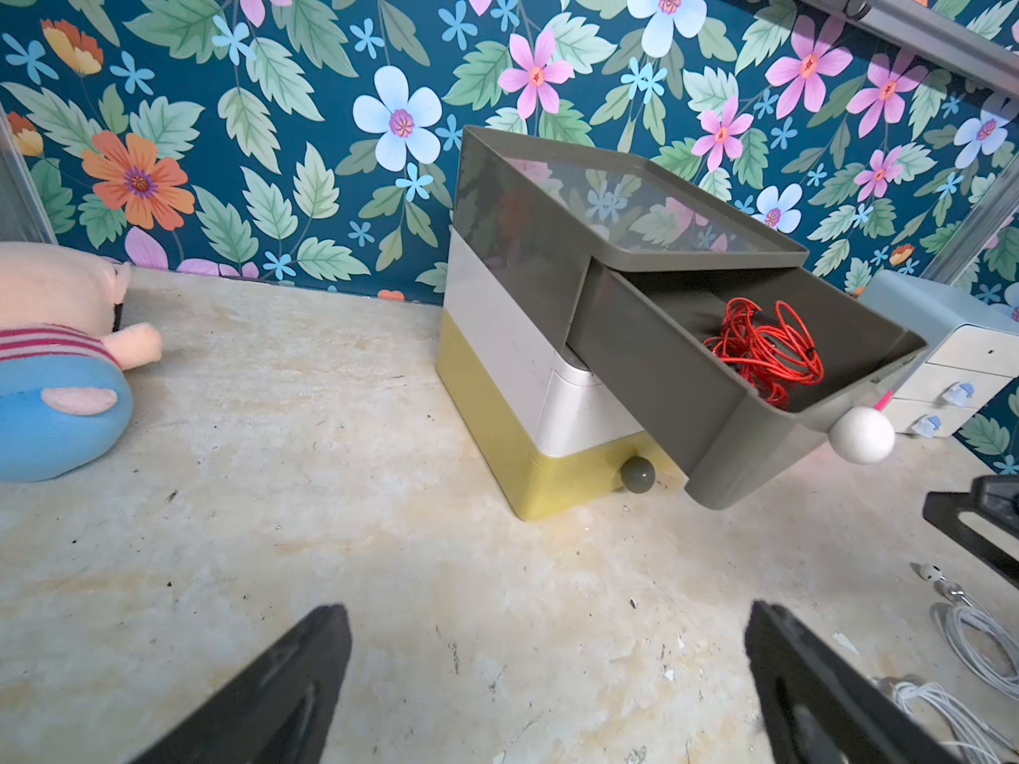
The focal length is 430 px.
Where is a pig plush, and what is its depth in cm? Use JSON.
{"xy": [73, 370], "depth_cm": 25.5}
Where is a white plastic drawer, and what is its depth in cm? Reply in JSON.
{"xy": [901, 409], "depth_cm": 58.0}
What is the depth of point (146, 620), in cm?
23.0
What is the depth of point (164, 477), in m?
0.289
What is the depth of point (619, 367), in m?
0.229
